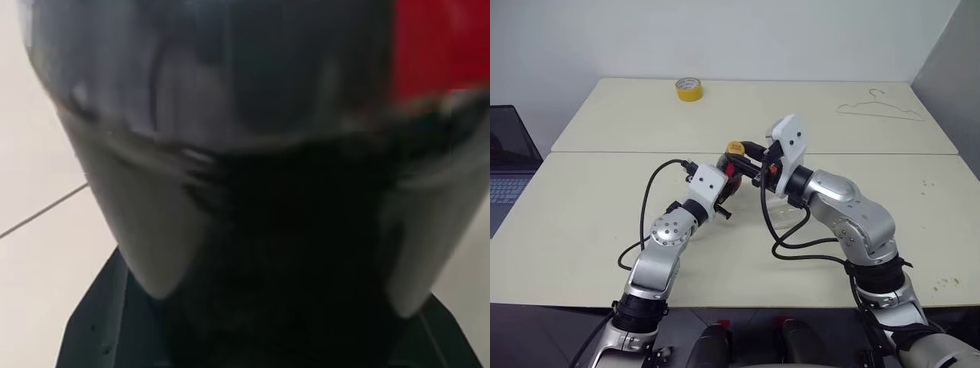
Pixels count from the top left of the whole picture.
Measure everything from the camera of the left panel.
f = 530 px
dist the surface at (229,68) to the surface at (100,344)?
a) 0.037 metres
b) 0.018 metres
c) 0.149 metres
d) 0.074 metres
a) 0.037 metres
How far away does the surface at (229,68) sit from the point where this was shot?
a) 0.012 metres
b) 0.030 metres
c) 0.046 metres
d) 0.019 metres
c) 0.046 metres
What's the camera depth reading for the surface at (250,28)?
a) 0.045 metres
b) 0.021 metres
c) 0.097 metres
a) 0.045 metres
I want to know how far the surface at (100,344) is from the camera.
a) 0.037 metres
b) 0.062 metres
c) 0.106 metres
b) 0.062 metres
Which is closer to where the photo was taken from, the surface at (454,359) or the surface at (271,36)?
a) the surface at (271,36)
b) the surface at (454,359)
a) the surface at (271,36)
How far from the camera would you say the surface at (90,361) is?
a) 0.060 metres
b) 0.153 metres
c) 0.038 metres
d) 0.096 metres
a) 0.060 metres
